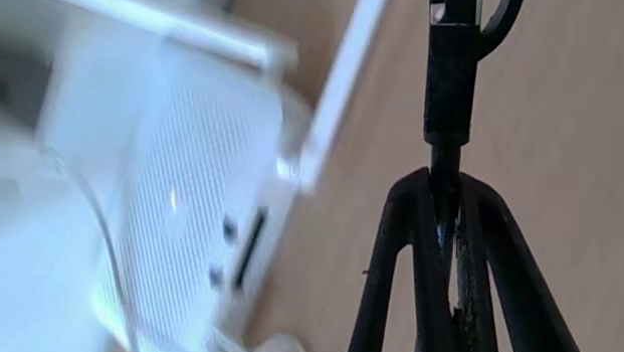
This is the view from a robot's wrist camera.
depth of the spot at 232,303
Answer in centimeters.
42.1
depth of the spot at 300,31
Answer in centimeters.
41.5
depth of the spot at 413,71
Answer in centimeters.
35.8
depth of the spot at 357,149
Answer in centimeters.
37.9
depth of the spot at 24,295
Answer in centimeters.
45.7
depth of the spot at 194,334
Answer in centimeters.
42.8
